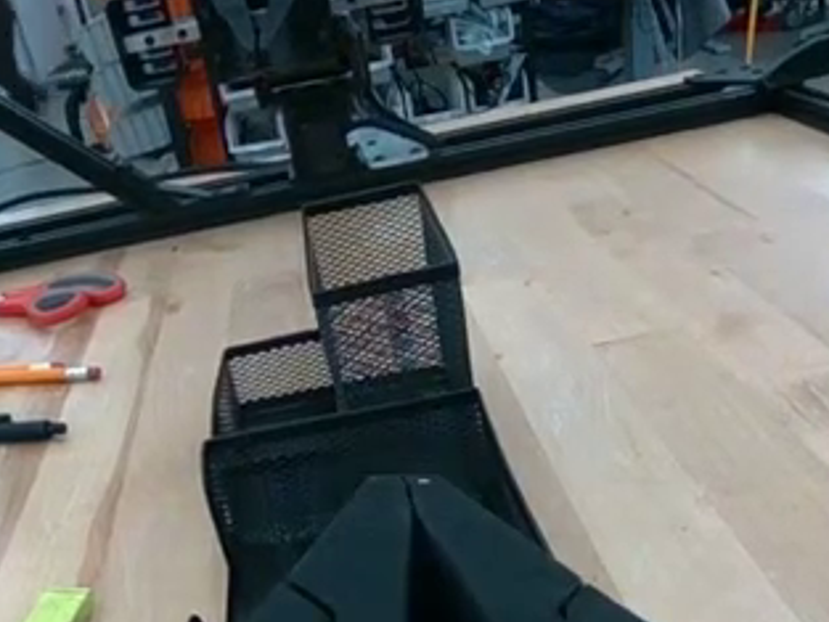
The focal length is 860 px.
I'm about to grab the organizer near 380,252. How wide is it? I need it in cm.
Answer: 4.9
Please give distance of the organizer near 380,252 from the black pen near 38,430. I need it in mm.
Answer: 212
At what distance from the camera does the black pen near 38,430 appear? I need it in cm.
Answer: 44.3
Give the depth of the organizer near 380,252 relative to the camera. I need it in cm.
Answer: 34.2
